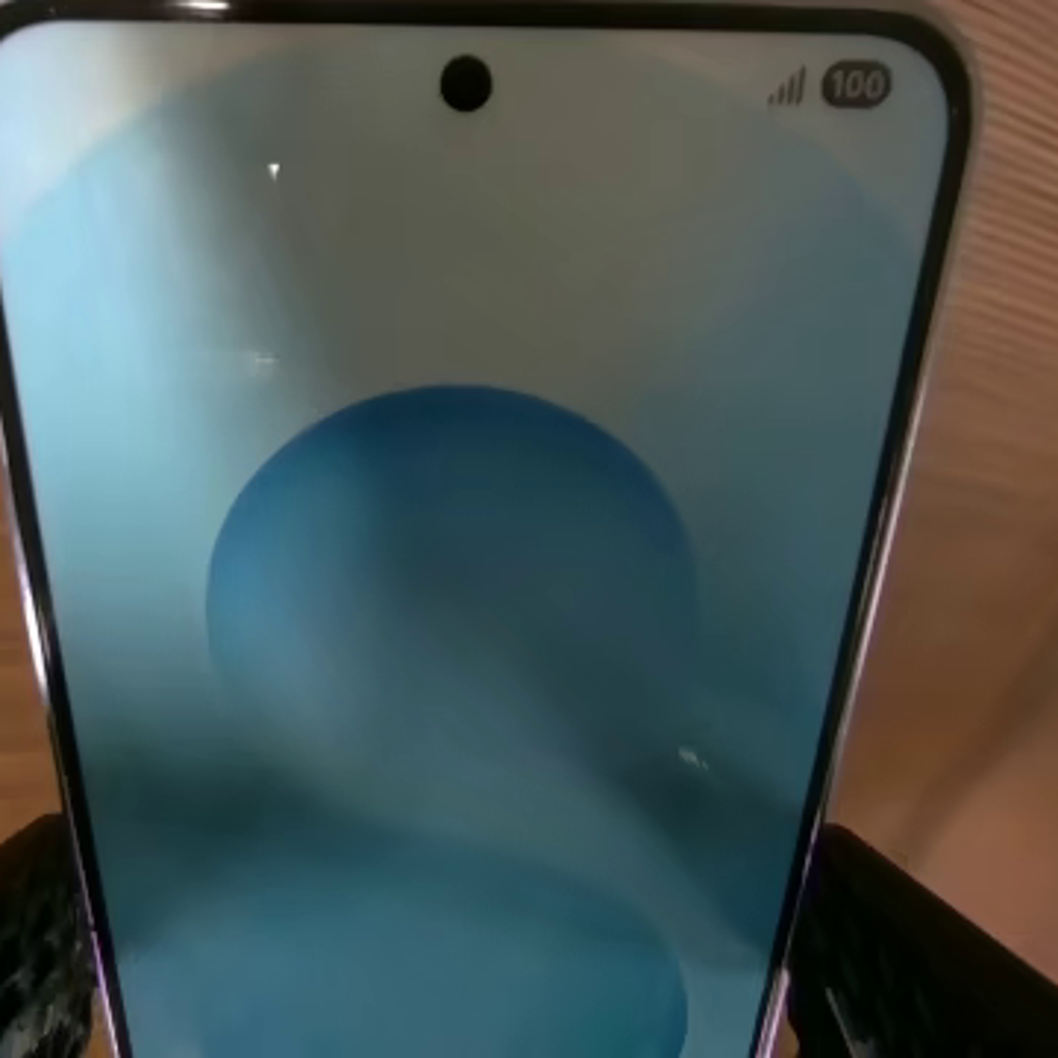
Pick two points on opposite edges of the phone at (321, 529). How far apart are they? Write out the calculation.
True span ≈ 6.7 cm
Endpoints: (16, 529), (886, 529)
Apparent span = 886 - 16 = 870 px
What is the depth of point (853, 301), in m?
0.067
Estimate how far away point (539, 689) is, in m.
0.078
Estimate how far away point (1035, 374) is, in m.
0.207
